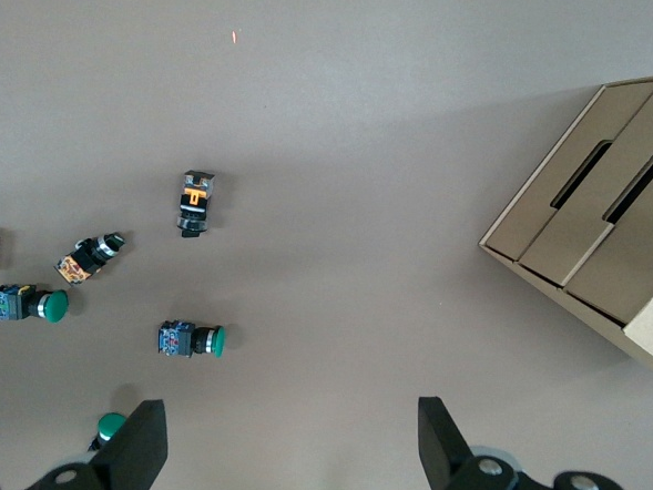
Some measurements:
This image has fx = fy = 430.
Compare the depth of pixel column 138, row 489 and pixel column 40, row 373; which is closer to the camera?
=> pixel column 138, row 489
Who's farther from the camera here, pixel column 309, row 410 or pixel column 635, row 324?
=> pixel column 309, row 410
Say the depth of pixel column 60, row 159. Use millimeters. Roughly is fine.
=> 484 millimeters
i need the depth for pixel column 465, row 139
Use millimeters. Roughly is fine.
=> 523 millimeters
Tell me the distance from the viewpoint to pixel column 153, row 166. Use millimeters. Roughly is fine.
=> 496 millimeters
